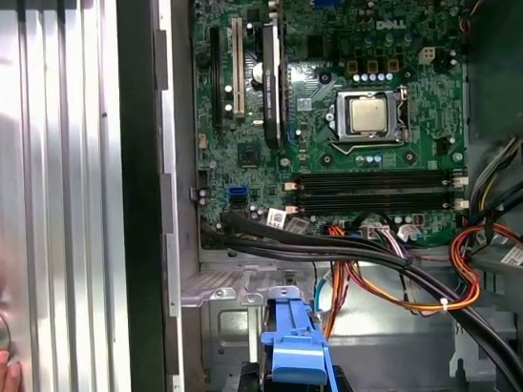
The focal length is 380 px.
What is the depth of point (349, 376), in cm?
36.5
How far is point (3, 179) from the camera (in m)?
0.38
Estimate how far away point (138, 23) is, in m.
0.19
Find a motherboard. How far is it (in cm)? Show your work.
Pixel: (330, 104)
Opposite edges: (196, 121), (463, 121)
Apparent size = 463 - 196 = 267 px
True size ≈ 24.3 cm
Depth = focal length * true size / apparent size = 380 * 24.3 / 267 = 34.6 cm
